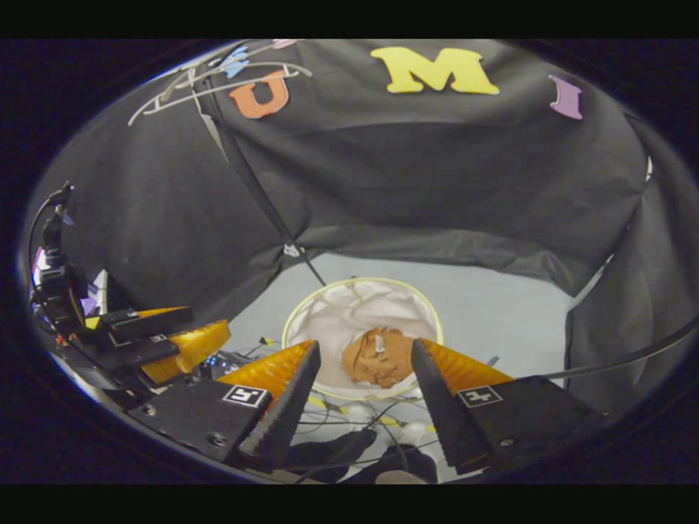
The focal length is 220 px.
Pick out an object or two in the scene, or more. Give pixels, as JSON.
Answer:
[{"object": "hamper", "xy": [328, 313]}]

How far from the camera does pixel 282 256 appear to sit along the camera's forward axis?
4.169 feet

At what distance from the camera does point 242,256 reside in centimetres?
115.8

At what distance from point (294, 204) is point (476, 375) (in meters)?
0.99

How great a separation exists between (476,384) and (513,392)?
24mm

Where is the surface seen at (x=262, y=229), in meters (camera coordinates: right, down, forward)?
(-0.444, -0.193, 1.049)

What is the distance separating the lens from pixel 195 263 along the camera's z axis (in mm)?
1029

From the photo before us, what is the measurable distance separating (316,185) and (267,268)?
712 millimetres

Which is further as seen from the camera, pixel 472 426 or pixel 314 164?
pixel 314 164

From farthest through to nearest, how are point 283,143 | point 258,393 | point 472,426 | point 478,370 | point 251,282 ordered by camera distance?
point 251,282
point 283,143
point 478,370
point 258,393
point 472,426

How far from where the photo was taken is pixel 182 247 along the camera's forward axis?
0.91 meters

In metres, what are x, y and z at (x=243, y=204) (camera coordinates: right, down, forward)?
(-0.481, -0.305, 0.875)

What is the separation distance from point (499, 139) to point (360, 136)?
0.46 meters

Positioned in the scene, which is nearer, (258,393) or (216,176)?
(258,393)

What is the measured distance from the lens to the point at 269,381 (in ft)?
0.30

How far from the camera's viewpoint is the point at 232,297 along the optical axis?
4.284 feet

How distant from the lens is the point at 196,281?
107.0cm

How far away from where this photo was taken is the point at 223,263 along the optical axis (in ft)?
3.73
